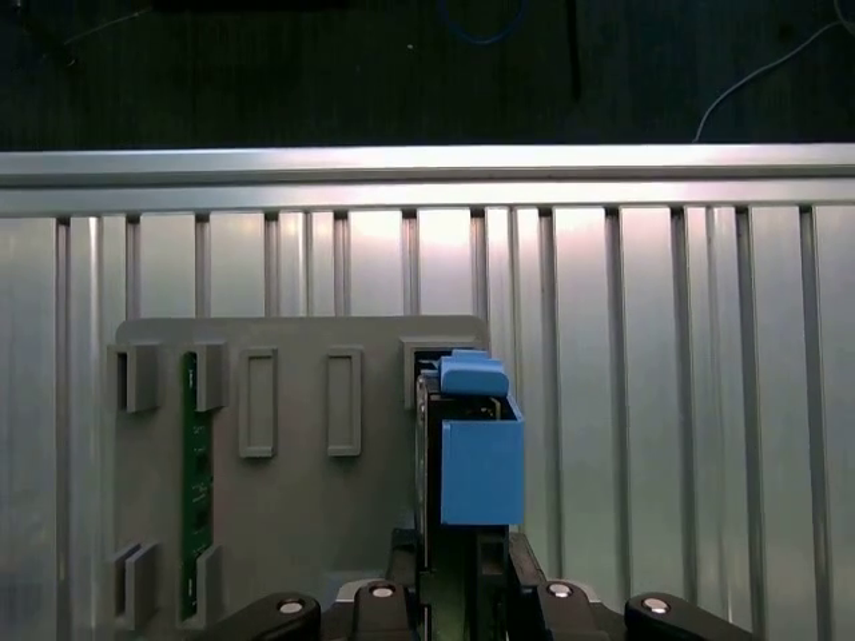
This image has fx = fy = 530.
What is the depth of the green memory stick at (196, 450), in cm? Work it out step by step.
True size ≈ 13.4 cm
Edges: (196, 354), (196, 614)
Apparent size = 614 - 354 = 260 px
Depth = focal length · true size / apparent size = 530 · 13.4 / 260 = 27.3 cm
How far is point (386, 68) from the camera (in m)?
1.124
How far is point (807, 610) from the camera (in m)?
0.309
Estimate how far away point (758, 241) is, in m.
0.314
